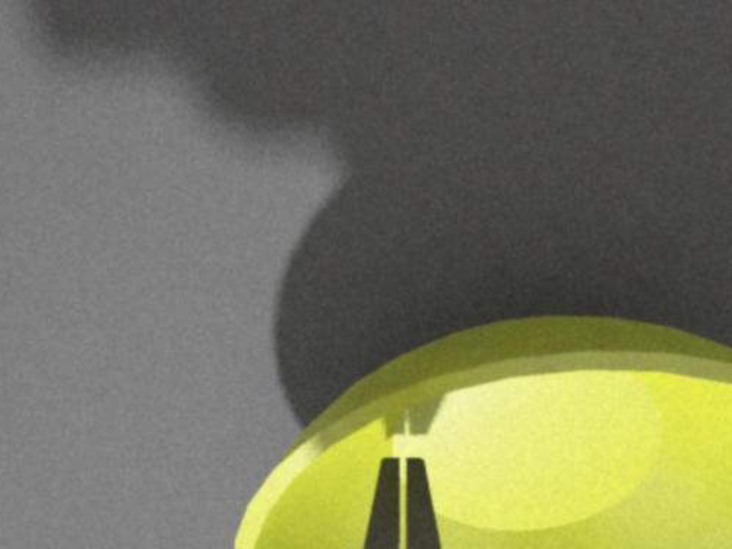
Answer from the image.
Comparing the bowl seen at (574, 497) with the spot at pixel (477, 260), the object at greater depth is the bowl seen at (574, 497).
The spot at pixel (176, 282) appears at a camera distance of 111 mm.
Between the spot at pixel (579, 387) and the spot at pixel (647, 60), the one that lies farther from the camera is the spot at pixel (579, 387).
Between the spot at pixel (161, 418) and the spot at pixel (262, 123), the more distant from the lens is the spot at pixel (161, 418).
